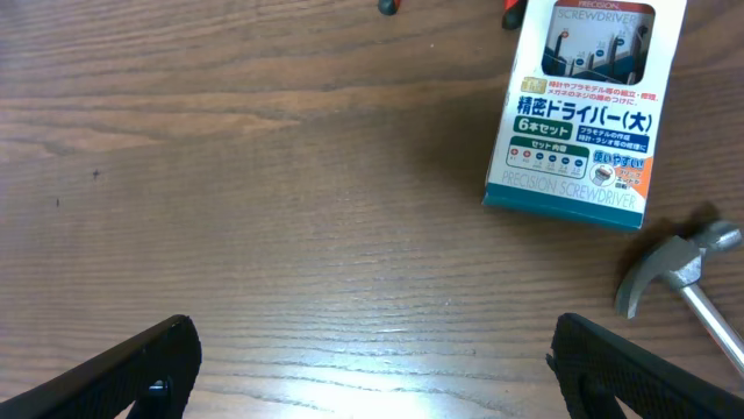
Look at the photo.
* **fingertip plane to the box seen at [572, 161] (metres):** 0.11
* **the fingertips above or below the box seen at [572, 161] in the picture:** below
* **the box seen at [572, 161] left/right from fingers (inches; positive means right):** +4
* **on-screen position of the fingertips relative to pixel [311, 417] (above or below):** above
